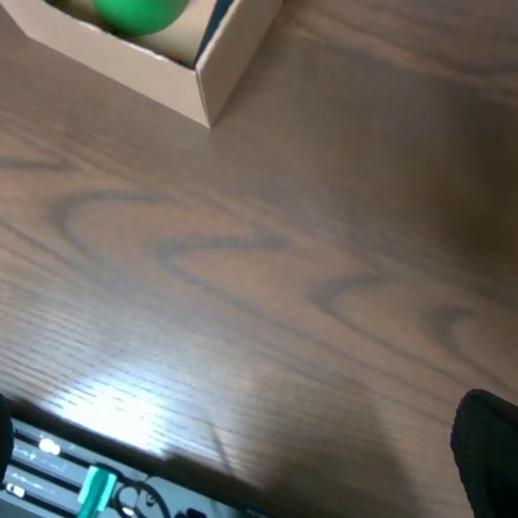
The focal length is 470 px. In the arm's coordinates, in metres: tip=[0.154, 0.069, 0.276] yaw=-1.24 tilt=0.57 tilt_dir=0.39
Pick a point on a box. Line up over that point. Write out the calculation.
Box: at (193, 88)
Going straight down, the gripper lands at: (242, 350)
Gap right in the image ≈ -0.036 m
Gap up in the image ≈ 0.189 m
Image right, in the arm's axes = (cos(yaw), sin(yaw)) = (cos(-1.24), sin(-1.24)) = (0.325, -0.946)
Image up, in the arm's axes = (-sin(yaw), cos(yaw)) = (0.946, 0.325)
Move = gap right × image right + gap up × image up = -0.036 × (0.325, -0.946) + 0.189 × (0.946, 0.325) = (0.167, 0.095) m
New position = tip + move = (0.154, 0.069) + (0.167, 0.095) = (0.321, 0.164) m
Length of the move = √(0.167² + 0.095²) = 0.192 m
Lined up already (within 0.02 m)? 0.192 ≥ 0.02, so no
